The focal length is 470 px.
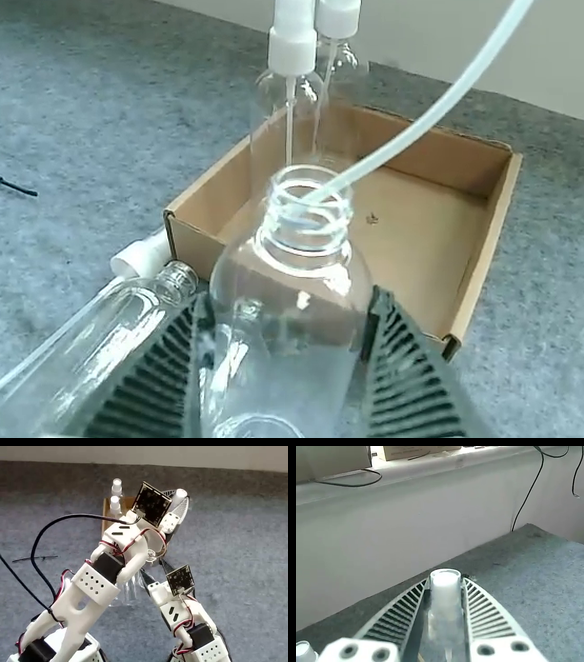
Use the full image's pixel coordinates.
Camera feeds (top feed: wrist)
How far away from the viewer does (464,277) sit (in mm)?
253

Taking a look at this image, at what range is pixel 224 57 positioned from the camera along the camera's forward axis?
1.544 ft

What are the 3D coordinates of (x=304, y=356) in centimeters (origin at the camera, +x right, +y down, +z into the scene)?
(0.3, 3.4, 11.8)

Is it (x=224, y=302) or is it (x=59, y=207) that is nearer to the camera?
(x=224, y=302)

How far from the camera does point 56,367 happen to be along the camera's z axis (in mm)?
221

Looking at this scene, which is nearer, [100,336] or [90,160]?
[100,336]

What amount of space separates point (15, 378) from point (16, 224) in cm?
10.8

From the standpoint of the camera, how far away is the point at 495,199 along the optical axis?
0.902ft

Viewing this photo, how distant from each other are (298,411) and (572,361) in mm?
172

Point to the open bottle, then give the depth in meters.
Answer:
(293,266), 0.110 meters

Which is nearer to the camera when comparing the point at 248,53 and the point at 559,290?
the point at 559,290

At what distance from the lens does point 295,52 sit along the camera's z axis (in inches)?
8.61

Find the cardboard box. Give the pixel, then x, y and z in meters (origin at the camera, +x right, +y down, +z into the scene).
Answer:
(488,226), at (0.104, 0.004, 0.249)

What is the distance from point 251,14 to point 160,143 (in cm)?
23.9

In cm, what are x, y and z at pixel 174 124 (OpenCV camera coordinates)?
(-9.3, -7.5, 37.9)

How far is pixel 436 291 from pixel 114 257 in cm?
17.2

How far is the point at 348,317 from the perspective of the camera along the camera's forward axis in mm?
113

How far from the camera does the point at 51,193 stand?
31.3cm

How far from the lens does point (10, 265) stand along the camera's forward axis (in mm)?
267
